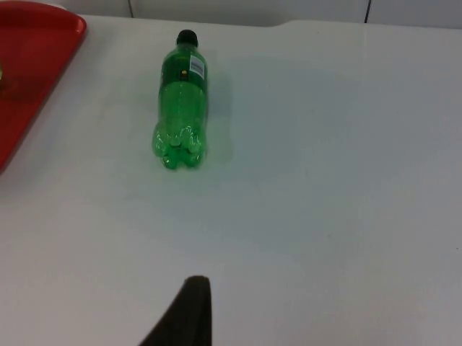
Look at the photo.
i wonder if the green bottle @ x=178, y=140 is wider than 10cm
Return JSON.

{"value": false}

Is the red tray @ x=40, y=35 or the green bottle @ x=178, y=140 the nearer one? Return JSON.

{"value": "green bottle"}

